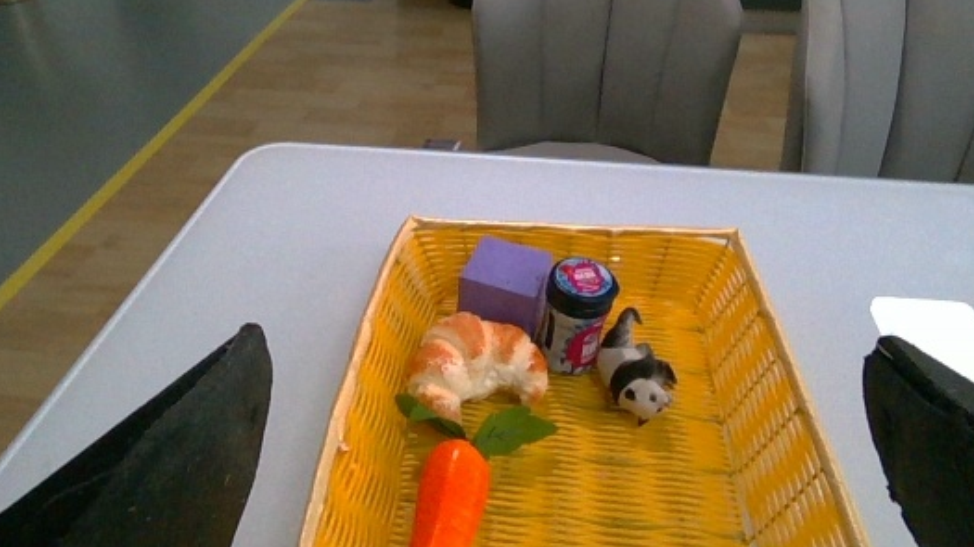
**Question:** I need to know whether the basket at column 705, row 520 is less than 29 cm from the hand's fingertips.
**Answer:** No

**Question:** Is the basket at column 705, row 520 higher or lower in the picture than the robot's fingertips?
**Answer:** Lower

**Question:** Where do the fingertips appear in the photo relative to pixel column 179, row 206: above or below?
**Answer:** Below

